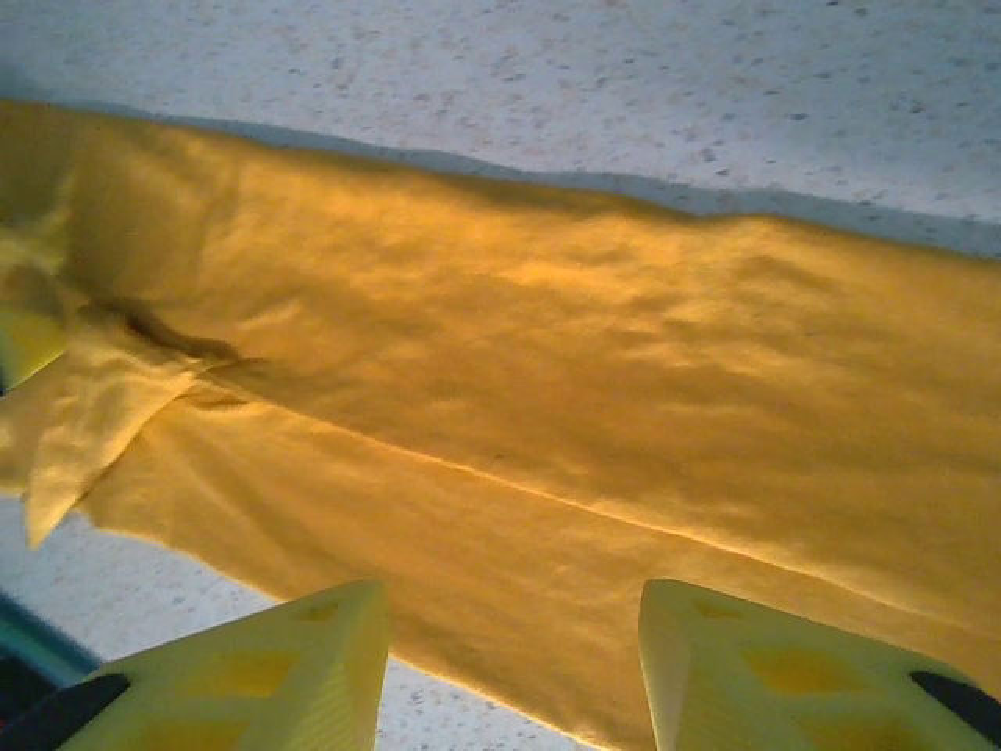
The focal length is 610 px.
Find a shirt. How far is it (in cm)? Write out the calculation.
Position in the image: (516, 407)
Opposite edges: (457, 682), (533, 186)
Size in the image = √((533 − 457)² + (682 − 186)²) = 502 px
Actual size ≈ 20.4 cm
Distance from the camera = focal length × actual size ÷ size in the image = 610 × 20.4 ÷ 502 = 24.8 cm
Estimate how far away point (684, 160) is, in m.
0.20
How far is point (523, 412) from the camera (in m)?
0.23
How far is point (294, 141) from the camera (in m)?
0.26
